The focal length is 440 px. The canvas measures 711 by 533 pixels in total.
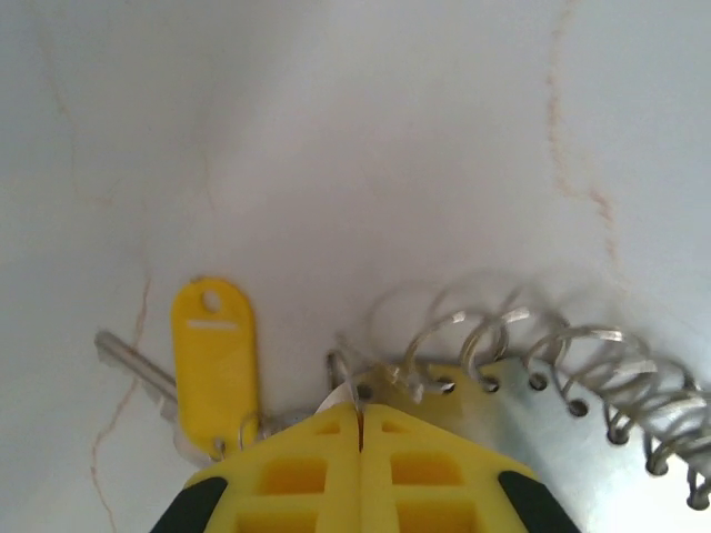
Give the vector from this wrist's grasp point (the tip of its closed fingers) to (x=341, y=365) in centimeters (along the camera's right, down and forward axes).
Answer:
(-0.5, -1.1, 1.3)

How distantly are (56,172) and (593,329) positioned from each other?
13.5 cm

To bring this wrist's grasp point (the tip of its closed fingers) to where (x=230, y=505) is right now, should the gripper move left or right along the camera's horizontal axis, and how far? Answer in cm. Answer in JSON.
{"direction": "left", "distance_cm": 1.9}

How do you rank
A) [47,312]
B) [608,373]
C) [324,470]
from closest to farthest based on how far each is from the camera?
[324,470] < [608,373] < [47,312]

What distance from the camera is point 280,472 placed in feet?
0.238

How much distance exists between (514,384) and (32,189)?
0.433ft

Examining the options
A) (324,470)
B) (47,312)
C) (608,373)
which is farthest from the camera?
(47,312)

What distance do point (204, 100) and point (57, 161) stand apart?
0.151ft

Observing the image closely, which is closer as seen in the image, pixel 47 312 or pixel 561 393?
pixel 561 393

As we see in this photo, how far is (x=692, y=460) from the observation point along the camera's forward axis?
9.2 centimetres

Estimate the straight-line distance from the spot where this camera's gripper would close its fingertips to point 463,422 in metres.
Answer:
0.025

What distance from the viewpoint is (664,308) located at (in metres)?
0.087

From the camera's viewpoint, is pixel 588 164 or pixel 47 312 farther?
pixel 47 312

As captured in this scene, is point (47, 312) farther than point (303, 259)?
Yes

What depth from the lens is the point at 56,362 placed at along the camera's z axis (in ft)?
0.419

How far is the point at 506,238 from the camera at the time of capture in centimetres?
9.1

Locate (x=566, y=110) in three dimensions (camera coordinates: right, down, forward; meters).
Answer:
(0.040, -0.030, 0.083)

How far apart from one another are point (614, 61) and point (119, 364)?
0.455 feet

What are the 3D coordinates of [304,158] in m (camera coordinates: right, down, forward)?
(-0.011, -0.024, 0.097)

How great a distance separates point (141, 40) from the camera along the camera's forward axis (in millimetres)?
99

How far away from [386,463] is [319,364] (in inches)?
1.66

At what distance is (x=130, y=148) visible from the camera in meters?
0.106

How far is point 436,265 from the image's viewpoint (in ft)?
0.314

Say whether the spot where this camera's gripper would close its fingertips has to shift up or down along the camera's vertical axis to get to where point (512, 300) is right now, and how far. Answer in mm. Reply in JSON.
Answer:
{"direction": "up", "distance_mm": 27}

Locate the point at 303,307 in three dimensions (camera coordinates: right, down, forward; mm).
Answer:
(-13, 10, 105)

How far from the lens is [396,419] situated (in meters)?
0.083

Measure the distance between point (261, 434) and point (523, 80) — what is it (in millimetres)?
103
